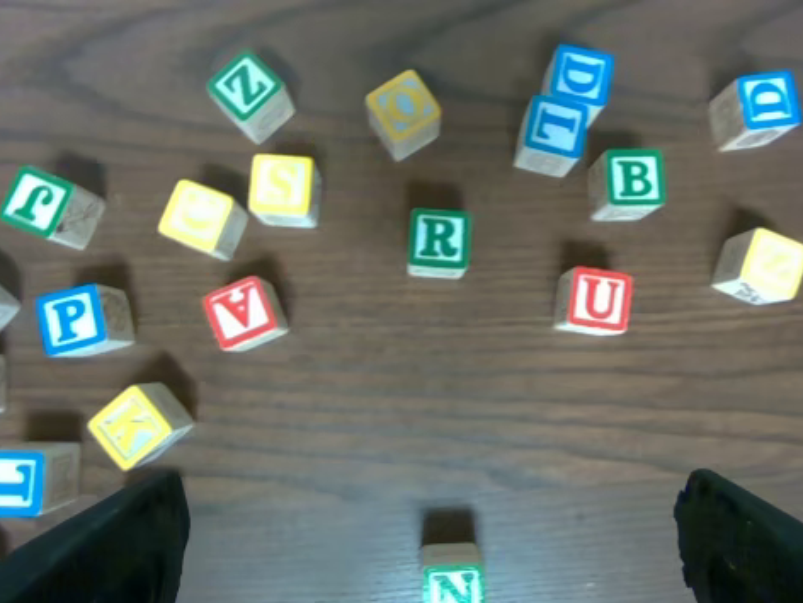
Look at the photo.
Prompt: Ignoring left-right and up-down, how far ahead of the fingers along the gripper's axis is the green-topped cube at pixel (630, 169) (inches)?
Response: Close to 8.5 inches.

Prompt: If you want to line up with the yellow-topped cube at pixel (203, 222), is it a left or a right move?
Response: Left, no doubt.

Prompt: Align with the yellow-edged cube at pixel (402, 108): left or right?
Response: left

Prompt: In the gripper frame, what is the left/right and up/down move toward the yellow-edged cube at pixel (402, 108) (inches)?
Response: Go 0.5 inches left and 1.5 inches up.

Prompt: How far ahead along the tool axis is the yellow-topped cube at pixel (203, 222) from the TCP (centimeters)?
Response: It's 19.4 centimeters.

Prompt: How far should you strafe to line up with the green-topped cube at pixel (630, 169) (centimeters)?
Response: Approximately 10.4 centimeters right.

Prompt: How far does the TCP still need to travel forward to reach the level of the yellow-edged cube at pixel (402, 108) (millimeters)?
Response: It's 229 millimeters.

